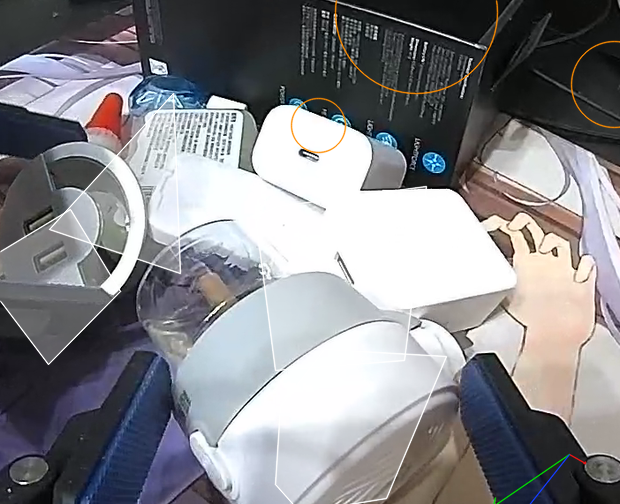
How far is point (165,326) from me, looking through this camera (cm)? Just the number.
13.6
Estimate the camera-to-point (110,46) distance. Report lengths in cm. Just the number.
30.6
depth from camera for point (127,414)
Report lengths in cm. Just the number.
9.5
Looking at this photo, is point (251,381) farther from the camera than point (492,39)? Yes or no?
no
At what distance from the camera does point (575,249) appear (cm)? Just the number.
20.8
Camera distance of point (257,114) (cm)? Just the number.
24.6
